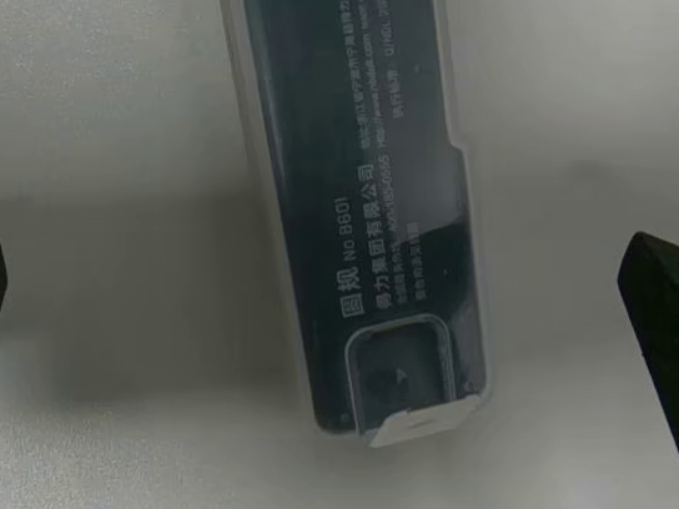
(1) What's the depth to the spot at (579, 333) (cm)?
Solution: Looks like 17.6 cm.
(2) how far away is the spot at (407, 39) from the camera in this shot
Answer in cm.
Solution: Maybe 13.6 cm.
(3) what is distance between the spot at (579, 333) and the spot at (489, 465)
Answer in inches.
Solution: The distance is about 1.3 in.
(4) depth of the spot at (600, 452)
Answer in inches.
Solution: That's 7.2 in.
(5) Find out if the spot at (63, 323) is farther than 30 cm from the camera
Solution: no
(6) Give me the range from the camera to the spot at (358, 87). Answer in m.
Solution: 0.136 m from the camera.
